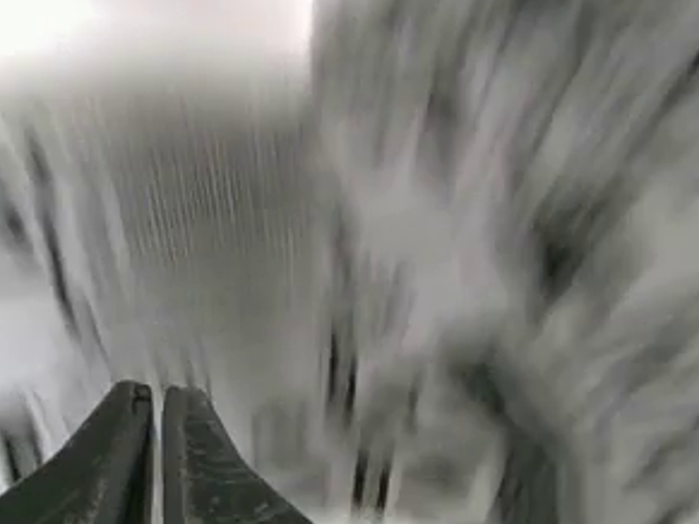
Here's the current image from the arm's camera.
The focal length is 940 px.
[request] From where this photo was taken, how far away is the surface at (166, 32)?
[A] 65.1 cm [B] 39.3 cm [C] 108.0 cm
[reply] [B] 39.3 cm
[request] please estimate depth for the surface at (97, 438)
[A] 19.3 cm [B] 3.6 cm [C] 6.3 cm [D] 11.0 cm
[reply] [D] 11.0 cm
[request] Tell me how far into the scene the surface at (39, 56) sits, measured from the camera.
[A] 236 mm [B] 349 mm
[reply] [B] 349 mm
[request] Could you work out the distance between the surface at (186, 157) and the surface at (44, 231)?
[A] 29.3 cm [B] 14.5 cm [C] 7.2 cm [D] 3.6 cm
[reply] [C] 7.2 cm
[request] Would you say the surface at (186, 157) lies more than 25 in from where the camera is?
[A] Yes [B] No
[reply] [B] No
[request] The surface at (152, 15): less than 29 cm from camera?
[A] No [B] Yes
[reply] [A] No
